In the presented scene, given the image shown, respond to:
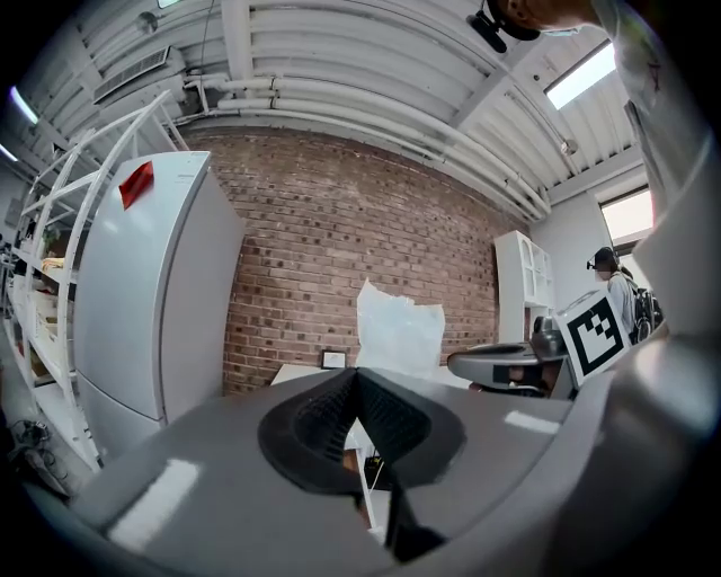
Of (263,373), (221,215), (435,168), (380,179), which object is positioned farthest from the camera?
(435,168)

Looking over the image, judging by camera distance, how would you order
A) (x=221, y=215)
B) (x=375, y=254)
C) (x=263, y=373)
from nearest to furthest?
(x=221, y=215), (x=263, y=373), (x=375, y=254)

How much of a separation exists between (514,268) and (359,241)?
4.800 feet

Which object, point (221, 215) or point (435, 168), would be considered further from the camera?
point (435, 168)

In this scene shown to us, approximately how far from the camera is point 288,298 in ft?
3.159

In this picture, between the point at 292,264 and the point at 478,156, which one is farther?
the point at 478,156

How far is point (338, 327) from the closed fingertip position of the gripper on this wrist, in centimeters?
94.0

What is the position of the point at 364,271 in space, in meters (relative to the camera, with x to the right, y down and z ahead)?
(0.036, -0.095, 1.114)

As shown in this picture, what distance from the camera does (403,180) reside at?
1.348 m

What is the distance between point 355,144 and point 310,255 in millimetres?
1150

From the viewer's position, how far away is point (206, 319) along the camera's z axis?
589 millimetres

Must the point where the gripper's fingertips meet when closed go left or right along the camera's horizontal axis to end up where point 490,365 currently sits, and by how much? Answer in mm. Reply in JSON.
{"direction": "right", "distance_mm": 128}

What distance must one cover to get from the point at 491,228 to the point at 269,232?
2.236 metres

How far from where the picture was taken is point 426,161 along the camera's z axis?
1.466 meters

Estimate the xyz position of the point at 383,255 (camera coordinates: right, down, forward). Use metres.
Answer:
(0.172, -0.212, 1.169)

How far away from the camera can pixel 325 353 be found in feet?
3.132

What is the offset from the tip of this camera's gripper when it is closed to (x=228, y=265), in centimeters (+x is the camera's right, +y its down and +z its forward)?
(-68.0, -15.7, 63.7)

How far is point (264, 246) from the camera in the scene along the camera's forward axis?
96.4cm

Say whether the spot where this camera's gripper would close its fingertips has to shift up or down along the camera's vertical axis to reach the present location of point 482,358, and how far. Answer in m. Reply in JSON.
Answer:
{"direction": "down", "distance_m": 0.025}

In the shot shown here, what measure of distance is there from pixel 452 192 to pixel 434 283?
1.076m

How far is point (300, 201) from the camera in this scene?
41.98 inches

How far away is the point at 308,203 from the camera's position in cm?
107.8

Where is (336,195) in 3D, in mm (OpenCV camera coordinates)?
(-164, -654, 1145)

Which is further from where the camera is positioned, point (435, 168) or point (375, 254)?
point (435, 168)

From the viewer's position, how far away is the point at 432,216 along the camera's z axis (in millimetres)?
1363

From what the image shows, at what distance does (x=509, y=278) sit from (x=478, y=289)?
1.141ft

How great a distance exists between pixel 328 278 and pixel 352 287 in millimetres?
160
